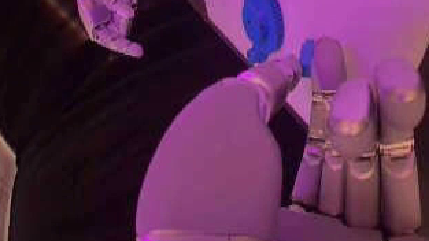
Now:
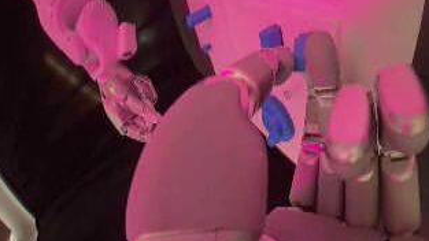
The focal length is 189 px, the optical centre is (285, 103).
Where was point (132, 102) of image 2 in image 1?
out of view
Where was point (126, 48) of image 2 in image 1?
out of view
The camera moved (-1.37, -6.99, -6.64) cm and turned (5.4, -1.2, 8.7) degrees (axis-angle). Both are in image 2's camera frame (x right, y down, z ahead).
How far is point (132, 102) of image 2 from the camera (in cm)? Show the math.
In image 1: out of view, so can't triangulate
Depth by eye ≈ 27.3 cm
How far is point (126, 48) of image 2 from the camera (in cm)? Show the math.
In image 1: out of view, so can't triangulate
Depth by eye ≈ 26.6 cm
